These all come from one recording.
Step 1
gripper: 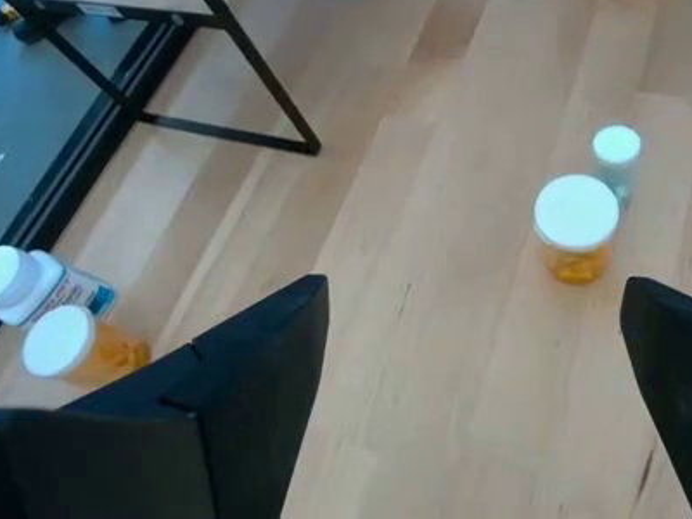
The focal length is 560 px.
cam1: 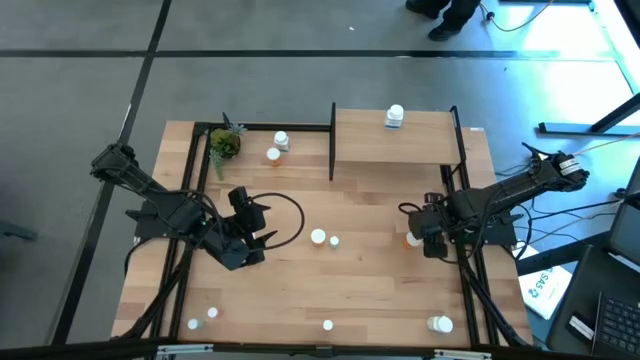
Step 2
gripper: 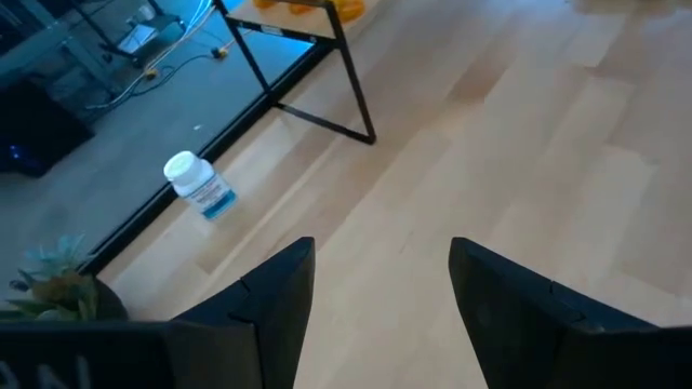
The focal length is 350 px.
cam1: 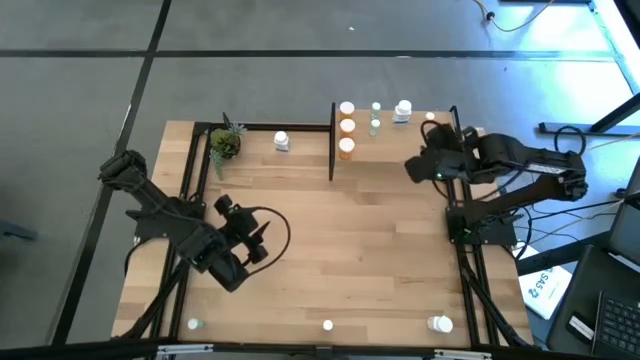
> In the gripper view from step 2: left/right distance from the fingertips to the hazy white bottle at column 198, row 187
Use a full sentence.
The lateral move that lines the hand up with the hazy white bottle at column 198, row 187 is 189 millimetres left.
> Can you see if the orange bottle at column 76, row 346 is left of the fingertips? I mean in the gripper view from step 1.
yep
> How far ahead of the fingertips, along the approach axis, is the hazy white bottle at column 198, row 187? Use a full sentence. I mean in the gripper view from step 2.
Along the tool axis, the hazy white bottle at column 198, row 187 sits beyond the tool tip by 292 millimetres.
